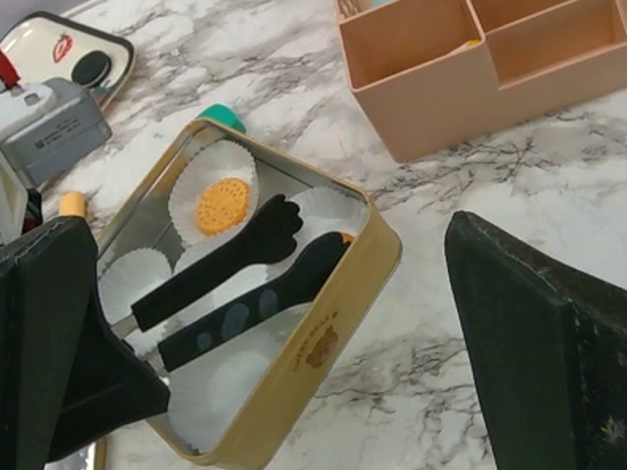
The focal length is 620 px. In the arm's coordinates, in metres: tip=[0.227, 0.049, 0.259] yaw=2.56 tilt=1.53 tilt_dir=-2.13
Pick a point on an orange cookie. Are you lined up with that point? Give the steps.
Orange cookie: pixel (221, 208)
Going straight down, the gripper lands at: (484, 441)
Gap right in the picture ≈ -0.156 m
Gap up in the picture ≈ 0.174 m
Picture right, in the arm's axes = (cos(yaw), sin(yaw)) = (cos(2.56), sin(2.56)) = (-0.836, 0.549)
Picture up, in the arm's axes = (-sin(yaw), cos(yaw)) = (-0.549, -0.836)
Move = gap right × picture right + gap up × picture up = -0.156 × (-0.836, 0.549) + 0.174 × (-0.549, -0.836) = (0.035, -0.231) m
Goal = tip + move = (0.227, 0.049) + (0.035, -0.231) = (0.262, -0.182) m
Length of the move = √(0.035² + (-0.231)²) = 0.234 m
Lined up (within 0.02 m)? 0.234 ≥ 0.02, so no
